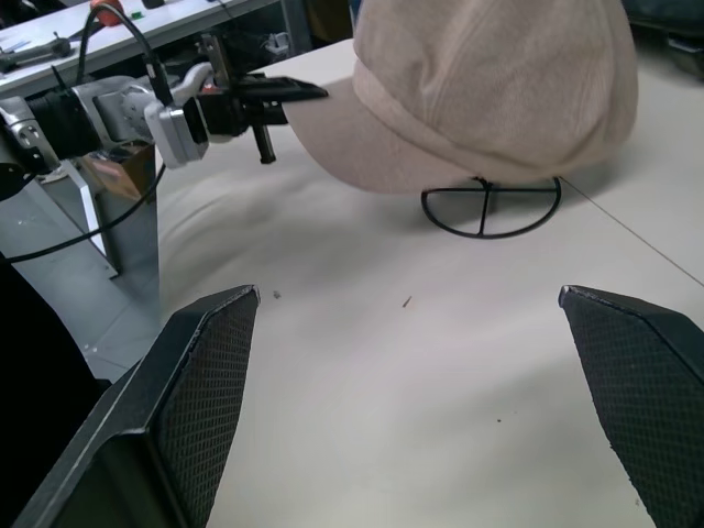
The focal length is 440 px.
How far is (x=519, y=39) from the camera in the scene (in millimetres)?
255

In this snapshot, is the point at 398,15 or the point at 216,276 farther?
the point at 216,276

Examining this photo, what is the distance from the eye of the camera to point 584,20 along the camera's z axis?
25.7cm

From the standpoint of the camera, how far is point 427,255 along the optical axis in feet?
1.154

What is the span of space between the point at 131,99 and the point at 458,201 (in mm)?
288

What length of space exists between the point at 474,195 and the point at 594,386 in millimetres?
322

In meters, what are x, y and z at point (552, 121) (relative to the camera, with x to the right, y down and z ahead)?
(0.134, -0.092, 0.281)

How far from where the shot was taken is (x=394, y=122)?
0.303 meters

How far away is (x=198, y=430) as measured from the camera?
67 mm

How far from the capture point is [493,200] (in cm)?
38.4

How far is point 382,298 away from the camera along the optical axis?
1.083 ft

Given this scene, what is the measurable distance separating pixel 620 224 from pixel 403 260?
0.171m

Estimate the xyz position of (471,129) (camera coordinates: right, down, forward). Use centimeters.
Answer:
(8.2, -8.8, 28.4)

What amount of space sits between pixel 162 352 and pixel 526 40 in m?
0.275

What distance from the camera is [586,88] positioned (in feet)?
0.898

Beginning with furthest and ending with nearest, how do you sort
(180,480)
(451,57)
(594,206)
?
(594,206) > (451,57) > (180,480)

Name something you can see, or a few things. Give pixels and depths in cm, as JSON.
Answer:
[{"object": "hat stand", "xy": [491, 206], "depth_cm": 38.0}]
